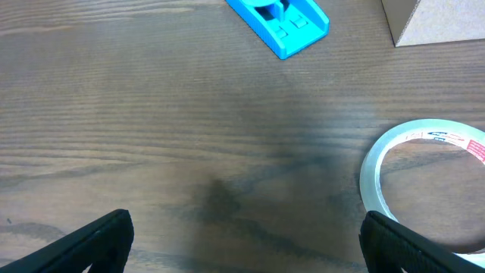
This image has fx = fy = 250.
Would the tape roll near (x=442, y=130) be in the half of this photo touching the neighbouring image if the neighbour went on the left?
=> No
Placing a thin print of this photo face down on a lightbox and looking down through the paper, which side would the tape roll near (x=442, y=130) appear on: left or right?
=> Left
With the picture turned half a revolution, where would the gripper lie relative to the blue plastic block near (x=290, y=22), left or right?
=> Right
